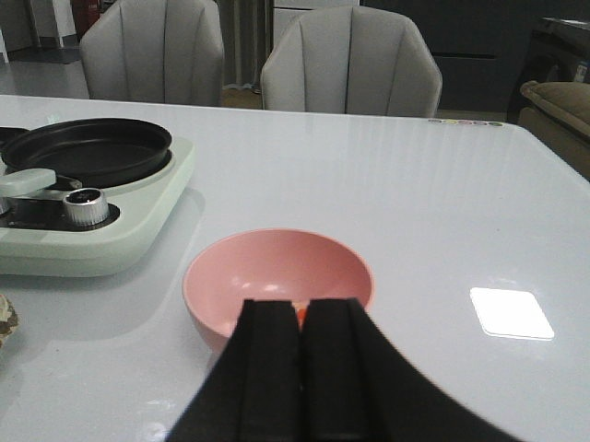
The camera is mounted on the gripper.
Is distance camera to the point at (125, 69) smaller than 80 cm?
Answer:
No
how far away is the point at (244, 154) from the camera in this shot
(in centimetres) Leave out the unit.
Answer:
69.2
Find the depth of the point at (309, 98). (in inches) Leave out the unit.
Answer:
51.2
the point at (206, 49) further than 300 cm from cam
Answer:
No
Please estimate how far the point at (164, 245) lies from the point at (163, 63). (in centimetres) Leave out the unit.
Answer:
131.1
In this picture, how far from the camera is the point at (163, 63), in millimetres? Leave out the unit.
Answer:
1605
